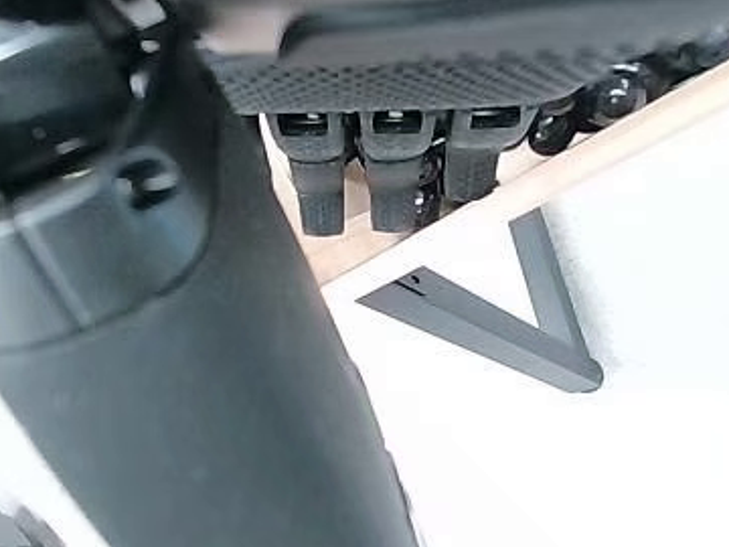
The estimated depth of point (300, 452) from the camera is 0.07 meters.
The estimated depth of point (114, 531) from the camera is 0.06 meters.
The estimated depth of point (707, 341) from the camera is 0.48 meters.
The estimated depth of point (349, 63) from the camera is 0.06 meters.
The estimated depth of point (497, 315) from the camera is 0.47 meters.
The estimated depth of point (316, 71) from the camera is 0.07 meters.
